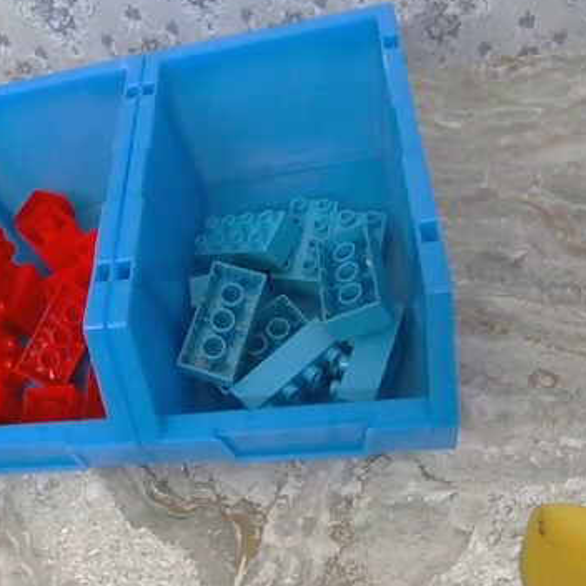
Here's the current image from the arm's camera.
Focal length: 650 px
**Does this frame include the bin?**
yes

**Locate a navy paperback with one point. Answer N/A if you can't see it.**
N/A

